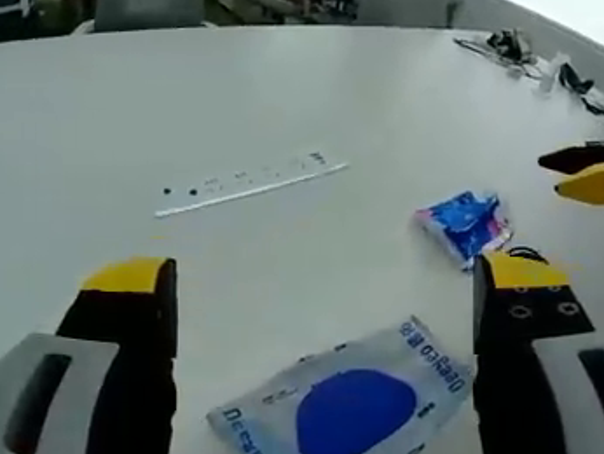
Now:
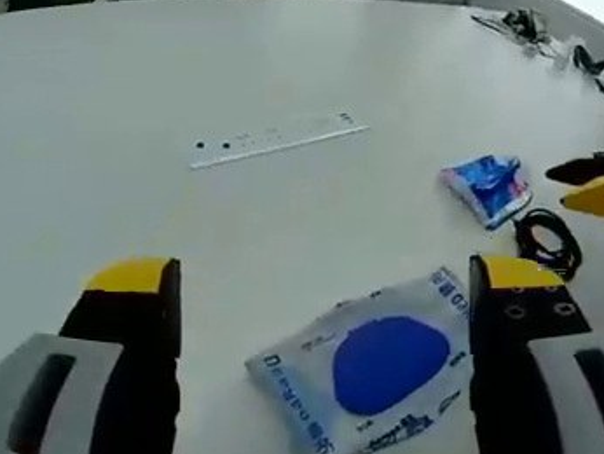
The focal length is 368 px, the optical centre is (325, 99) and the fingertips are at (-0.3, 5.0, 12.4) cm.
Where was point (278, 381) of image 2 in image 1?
[238, 434]
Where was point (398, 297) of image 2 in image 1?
[364, 350]
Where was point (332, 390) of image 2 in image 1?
[295, 441]
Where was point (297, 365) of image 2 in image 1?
[259, 418]
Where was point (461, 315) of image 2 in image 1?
[431, 366]
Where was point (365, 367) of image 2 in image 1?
[329, 420]
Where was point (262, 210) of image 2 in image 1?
[229, 259]
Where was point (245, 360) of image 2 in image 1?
[206, 413]
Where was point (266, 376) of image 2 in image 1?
[226, 429]
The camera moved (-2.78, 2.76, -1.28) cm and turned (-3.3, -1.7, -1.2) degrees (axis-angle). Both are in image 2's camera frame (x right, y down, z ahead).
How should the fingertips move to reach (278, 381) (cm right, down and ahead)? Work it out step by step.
In image 1: (238, 434)
Lens distortion: too large to triangulate
Depth by eye ≈ 19.8 cm
Right of the camera ≈ -3.3 cm
Down from the camera ≈ 19.5 cm
Offset = (right, down, depth) - fingertips = (-3.3, 19.5, 19.8) - (-0.3, 5.0, 12.4) = (-3.0, 14.5, 7.4) cm
Is that point where the fingertips would close? no
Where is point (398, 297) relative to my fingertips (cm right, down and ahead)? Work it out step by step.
In image 1: (364, 350)
Lens distortion: too large to triangulate
Depth by eye ≈ 29.6 cm
Right of the camera ≈ 6.7 cm
Down from the camera ≈ 18.1 cm
Offset = (right, down, depth) - fingertips = (6.7, 18.1, 29.6) - (-0.3, 5.0, 12.4) = (7.0, 13.1, 17.2) cm
Is that point where the fingertips would close? no
